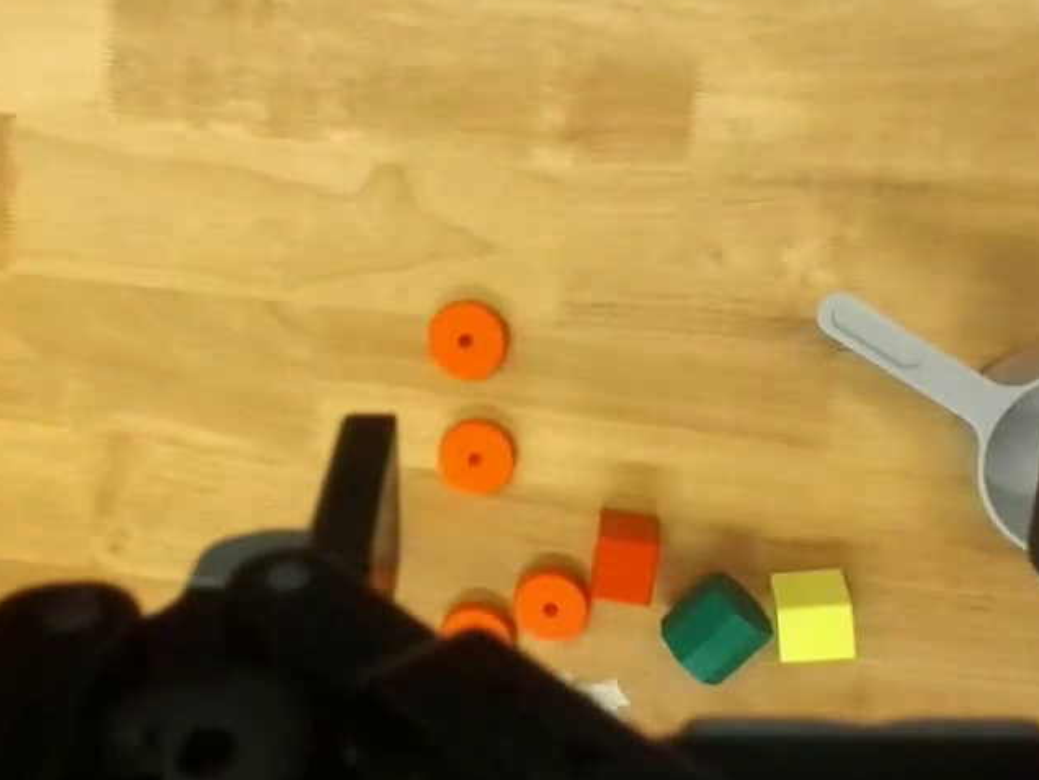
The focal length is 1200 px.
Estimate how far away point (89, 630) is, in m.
0.104
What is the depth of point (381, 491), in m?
0.135
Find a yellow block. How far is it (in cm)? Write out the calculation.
Location: (814, 615)
Opposite edges: (810, 571), (817, 660)
Size in the image = √((817 − 810)² + (660 − 571)²) = 89 px
Physical size ≈ 4.1 cm
Distance from the camera = focal length × physical size ÷ size in the image = 1200 × 4.1 ÷ 89 = 55.3 cm
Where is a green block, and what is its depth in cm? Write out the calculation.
Location: (716, 630)
Opposite edges: (679, 665), (749, 594)
Size in the image = √((749 − 679)² + (665 − 594)²) = 100 px
Physical size ≈ 4.7 cm
Distance from the camera = focal length × physical size ÷ size in the image = 1200 × 4.7 ÷ 100 = 56.4 cm
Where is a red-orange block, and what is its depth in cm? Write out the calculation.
Location: (626, 558)
Opposite edges: (619, 604), (633, 511)
Size in the image = √((633 − 619)² + (604 − 511)²) = 94 px
Physical size ≈ 4.3 cm
Distance from the camera = focal length × physical size ÷ size in the image = 1200 × 4.3 ÷ 94 = 54.9 cm
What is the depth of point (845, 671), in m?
0.591
